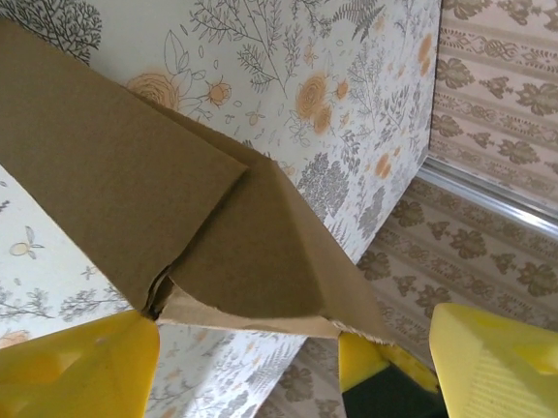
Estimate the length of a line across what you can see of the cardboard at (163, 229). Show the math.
True size ≈ 4.6 cm
Edge pixels: (127, 298), (215, 132)
Apparent size = √((215 - 127)² + (298 - 132)²) = 188 px
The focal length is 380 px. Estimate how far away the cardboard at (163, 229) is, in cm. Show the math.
Distance = focal length × true size / apparent size = 380 × 4.6 / 188 = 9.3 cm
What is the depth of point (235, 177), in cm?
8.9
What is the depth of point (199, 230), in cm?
8.9
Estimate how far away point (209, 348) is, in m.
0.422
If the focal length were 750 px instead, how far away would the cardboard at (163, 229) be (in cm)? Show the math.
Distance = focal length × true size / apparent size = 750 × 4.6 / 188 = 18.4 cm
